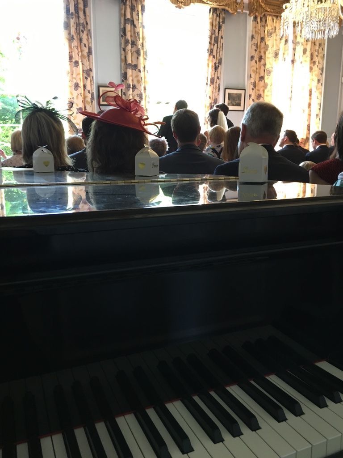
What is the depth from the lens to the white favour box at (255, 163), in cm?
145.3
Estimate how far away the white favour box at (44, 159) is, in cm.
237.3
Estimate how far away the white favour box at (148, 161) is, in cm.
201.6
